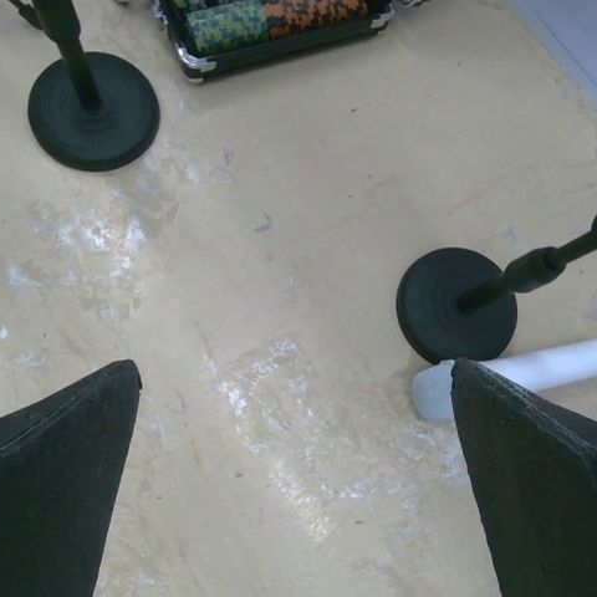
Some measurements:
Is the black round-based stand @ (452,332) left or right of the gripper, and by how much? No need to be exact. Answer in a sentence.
The lateral offset of the black round-based stand @ (452,332) from the gripper fingertips is 0.13m to the right.
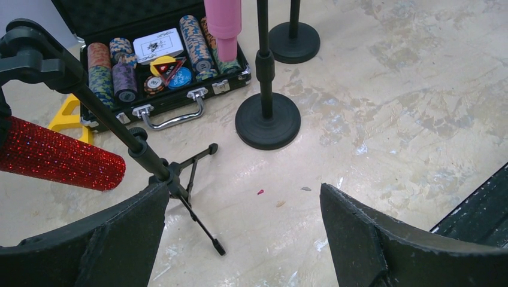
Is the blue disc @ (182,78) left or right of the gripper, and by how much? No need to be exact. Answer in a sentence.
The lateral offset of the blue disc @ (182,78) from the gripper fingertips is 0.13m to the left.
